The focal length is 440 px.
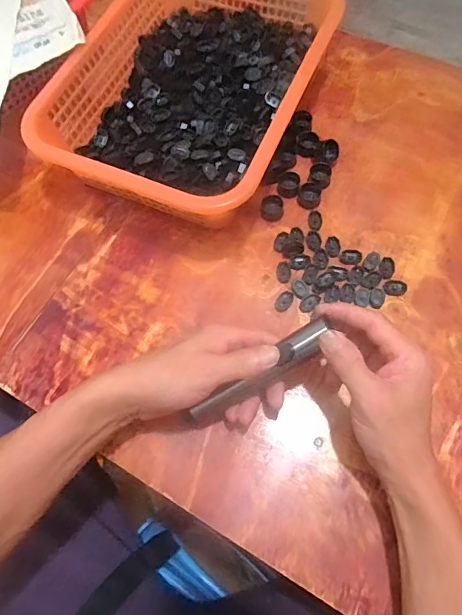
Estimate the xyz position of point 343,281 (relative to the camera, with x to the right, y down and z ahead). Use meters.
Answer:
(0.115, -0.027, 0.447)

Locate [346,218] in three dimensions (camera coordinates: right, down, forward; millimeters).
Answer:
(127, -98, 478)

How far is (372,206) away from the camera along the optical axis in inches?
19.12

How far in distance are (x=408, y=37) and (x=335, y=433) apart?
1.645 feet

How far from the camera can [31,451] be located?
336 mm

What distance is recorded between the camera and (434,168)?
1.625ft

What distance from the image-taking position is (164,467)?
39.7 centimetres

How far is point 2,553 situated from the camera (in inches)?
13.45

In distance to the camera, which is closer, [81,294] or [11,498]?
[11,498]

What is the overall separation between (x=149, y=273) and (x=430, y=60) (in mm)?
452

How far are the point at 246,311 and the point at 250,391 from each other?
0.097 meters

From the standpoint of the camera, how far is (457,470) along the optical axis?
382mm

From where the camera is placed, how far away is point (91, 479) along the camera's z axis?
56.4 cm

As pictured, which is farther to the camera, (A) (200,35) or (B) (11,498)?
(A) (200,35)

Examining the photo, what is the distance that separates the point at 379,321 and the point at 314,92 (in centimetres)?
34.6

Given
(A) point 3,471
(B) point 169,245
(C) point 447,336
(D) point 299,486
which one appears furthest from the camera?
(B) point 169,245

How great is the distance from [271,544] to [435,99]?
1.733 feet

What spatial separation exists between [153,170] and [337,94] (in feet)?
0.841

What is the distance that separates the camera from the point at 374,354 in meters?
0.369

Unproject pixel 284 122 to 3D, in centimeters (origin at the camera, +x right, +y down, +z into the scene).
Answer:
(5.3, -18.1, 42.6)

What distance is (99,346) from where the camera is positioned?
443mm

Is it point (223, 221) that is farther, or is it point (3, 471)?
point (223, 221)

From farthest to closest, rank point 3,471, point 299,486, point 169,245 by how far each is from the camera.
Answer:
1. point 169,245
2. point 299,486
3. point 3,471
